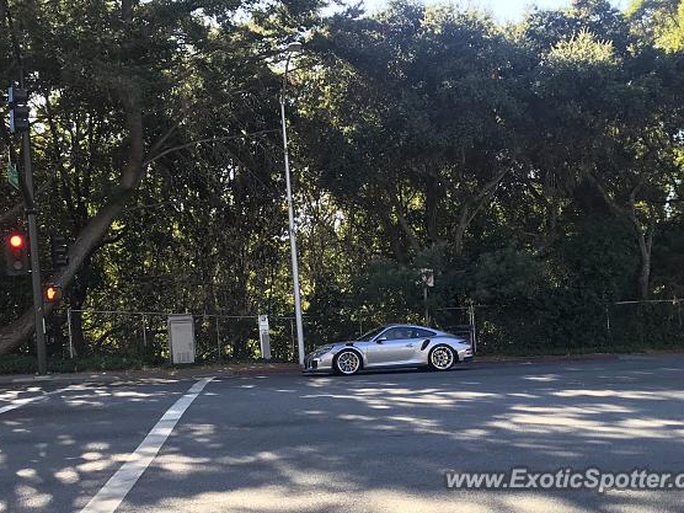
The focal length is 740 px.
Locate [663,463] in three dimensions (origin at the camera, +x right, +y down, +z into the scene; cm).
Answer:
(311, 200, 710)

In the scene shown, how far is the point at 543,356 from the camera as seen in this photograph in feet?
80.6

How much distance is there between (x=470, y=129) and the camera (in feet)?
75.8

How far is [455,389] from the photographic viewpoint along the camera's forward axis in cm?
1347

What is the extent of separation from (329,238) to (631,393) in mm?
15332

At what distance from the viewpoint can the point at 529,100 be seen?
23.9 m

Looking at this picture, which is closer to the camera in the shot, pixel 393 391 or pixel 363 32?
pixel 393 391

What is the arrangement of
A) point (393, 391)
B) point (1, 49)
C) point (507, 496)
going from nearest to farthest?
point (507, 496), point (393, 391), point (1, 49)

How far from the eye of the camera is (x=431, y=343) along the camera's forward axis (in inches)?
737

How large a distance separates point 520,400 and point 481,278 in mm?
13032

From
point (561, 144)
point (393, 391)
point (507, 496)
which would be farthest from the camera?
point (561, 144)

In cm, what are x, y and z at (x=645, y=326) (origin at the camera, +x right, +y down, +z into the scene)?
(1113, 257, 2692)

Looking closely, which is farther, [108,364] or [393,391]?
[108,364]

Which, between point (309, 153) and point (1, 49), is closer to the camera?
point (1, 49)

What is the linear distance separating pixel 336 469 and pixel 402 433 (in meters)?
1.89

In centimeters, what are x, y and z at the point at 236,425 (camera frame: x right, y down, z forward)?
(-144, 231, 1011)

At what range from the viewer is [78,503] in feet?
20.9

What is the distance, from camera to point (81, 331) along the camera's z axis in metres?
26.6

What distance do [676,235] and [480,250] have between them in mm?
7920

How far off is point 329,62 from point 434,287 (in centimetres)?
821

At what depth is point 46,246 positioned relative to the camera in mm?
26606

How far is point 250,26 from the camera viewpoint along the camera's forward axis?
23.9m

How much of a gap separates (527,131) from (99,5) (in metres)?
13.7
